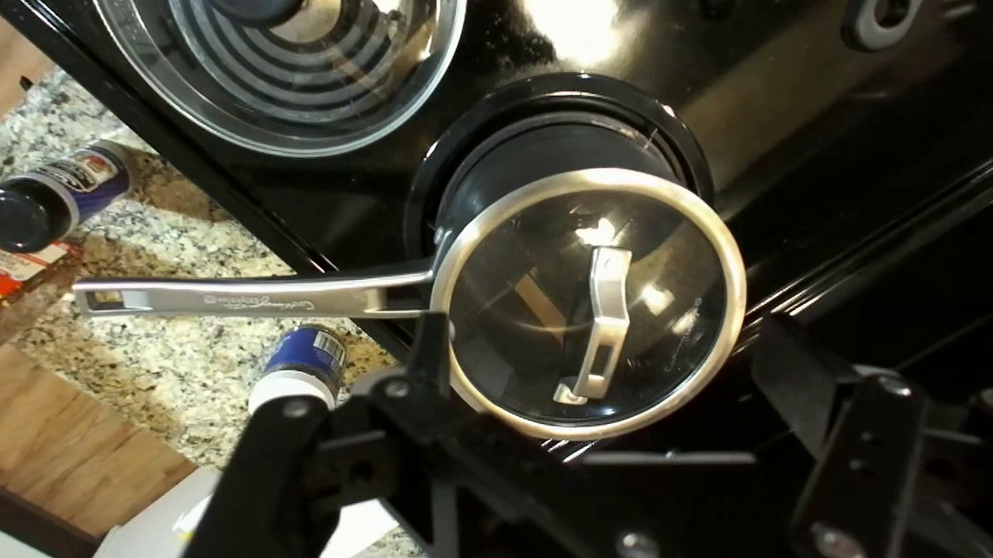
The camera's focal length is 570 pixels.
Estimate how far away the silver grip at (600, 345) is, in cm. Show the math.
Physical span ≈ 8.1 cm
Edge pixels: (592, 398), (617, 248)
Span in the image = √((617 - 592)² + (398 - 248)²) = 152 px
Depth = focal length · physical span / span in the image = 570 · 8.1 / 152 = 30.4 cm
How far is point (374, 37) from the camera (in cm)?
35.3
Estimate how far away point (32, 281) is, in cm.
42.5
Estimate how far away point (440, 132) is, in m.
0.400
